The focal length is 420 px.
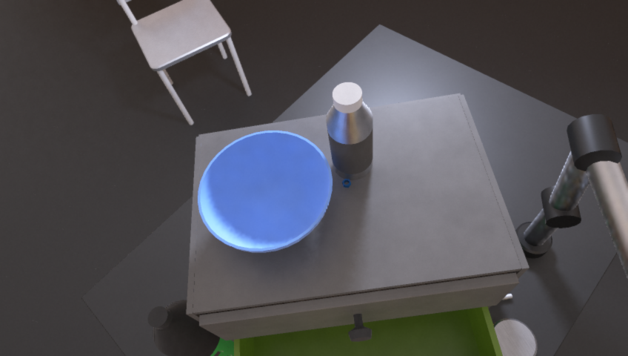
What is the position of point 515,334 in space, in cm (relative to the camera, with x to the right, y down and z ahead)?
(38.2, 29.6, 78.8)

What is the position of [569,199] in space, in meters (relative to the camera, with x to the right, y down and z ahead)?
(0.423, 0.036, 0.691)

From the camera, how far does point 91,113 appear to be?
2.57m

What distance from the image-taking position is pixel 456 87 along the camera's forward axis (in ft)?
3.76

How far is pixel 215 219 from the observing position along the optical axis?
1.574 ft

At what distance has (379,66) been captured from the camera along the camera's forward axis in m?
1.22

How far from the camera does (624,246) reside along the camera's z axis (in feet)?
1.96

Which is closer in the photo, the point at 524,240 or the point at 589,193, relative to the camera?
the point at 524,240

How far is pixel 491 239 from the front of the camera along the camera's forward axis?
462 millimetres

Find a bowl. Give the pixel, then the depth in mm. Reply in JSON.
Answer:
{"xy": [265, 191], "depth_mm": 523}

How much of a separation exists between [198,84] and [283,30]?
2.163ft

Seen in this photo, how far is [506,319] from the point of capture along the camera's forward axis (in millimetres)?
805

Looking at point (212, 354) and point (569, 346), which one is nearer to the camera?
point (212, 354)

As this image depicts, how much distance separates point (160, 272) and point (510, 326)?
762 millimetres

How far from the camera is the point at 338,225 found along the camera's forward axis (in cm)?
49.3

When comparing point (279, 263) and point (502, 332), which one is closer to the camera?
point (279, 263)

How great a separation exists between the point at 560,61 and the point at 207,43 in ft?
6.32

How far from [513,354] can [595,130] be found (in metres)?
0.44

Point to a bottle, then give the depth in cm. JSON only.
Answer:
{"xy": [184, 334], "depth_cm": 64.0}
